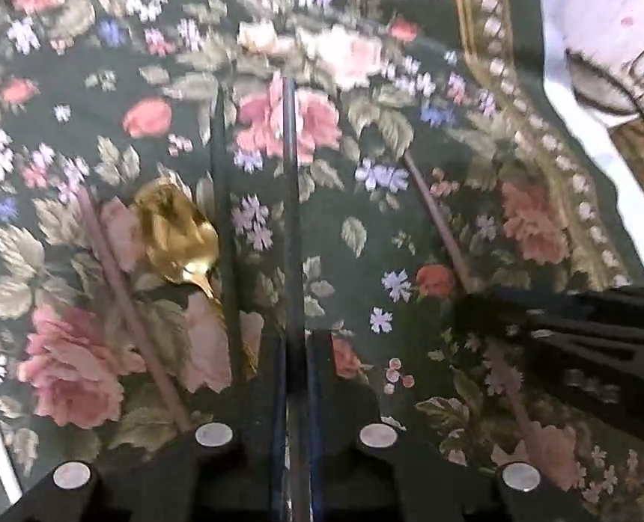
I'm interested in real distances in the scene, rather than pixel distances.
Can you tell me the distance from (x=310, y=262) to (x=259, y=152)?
6.7 centimetres

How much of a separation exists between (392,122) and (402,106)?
20 millimetres

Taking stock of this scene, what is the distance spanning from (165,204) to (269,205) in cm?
5.1

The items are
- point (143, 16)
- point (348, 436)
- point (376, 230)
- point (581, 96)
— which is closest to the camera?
point (348, 436)

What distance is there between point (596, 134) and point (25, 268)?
0.401m

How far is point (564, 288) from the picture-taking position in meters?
0.246

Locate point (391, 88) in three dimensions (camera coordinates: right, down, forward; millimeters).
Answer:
(45, -110, 278)

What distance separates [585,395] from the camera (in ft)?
0.371

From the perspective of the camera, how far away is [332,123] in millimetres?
252

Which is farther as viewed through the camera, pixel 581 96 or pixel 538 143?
pixel 581 96

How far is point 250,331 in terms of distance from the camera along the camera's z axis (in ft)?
0.648

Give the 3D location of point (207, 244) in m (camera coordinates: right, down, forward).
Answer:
(-0.052, -0.007, 0.206)

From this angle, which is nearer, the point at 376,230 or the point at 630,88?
the point at 376,230

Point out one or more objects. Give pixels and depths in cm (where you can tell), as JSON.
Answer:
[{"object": "floral cloth", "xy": [447, 137], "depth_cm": 26.7}, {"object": "brown chopstick", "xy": [154, 359], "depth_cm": 18.4}, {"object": "dark chopstick", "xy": [293, 234]}, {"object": "gold spoon", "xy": [177, 235], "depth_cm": 20.2}, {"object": "black chopstick", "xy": [222, 212], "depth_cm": 21.5}]

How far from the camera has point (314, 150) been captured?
0.785 feet

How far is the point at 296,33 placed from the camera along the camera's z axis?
278 millimetres

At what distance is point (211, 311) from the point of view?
19.9cm

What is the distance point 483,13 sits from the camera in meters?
0.277
